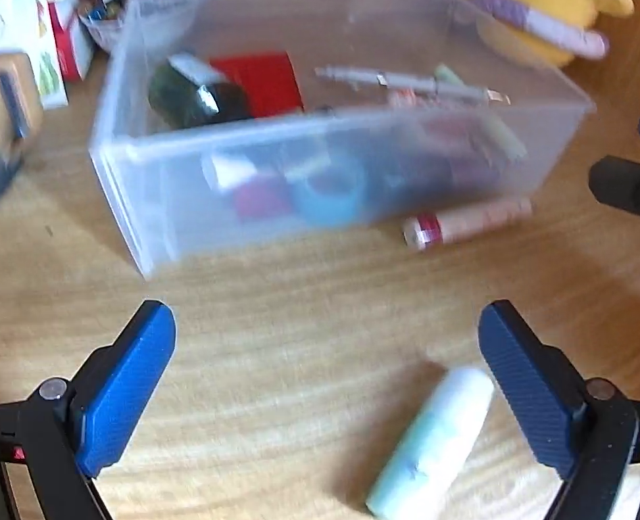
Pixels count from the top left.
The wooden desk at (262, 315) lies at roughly 18 cm from the camera.
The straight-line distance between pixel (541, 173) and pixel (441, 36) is 15 cm.
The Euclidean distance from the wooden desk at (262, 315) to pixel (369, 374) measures 5 cm.
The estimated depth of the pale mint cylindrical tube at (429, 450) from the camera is 14 cm.
